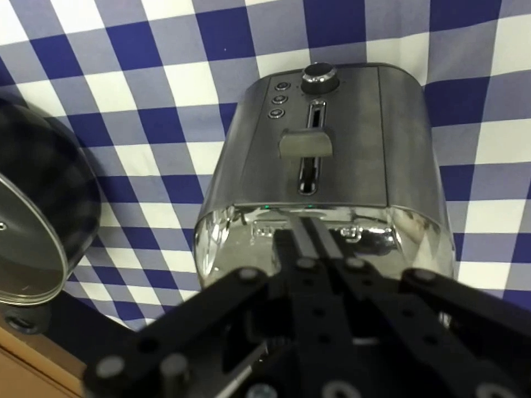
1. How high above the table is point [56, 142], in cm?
It's 2.2 centimeters up.
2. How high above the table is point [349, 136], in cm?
It's 11.1 centimeters up.
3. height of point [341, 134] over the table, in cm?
Its height is 10.8 centimeters.
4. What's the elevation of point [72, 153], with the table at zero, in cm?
Its height is 1.6 centimeters.
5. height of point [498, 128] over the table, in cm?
Its height is 0.0 centimeters.
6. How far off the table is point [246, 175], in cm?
It's 14.3 centimeters up.
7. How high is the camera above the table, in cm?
The camera is at 33.8 centimeters.
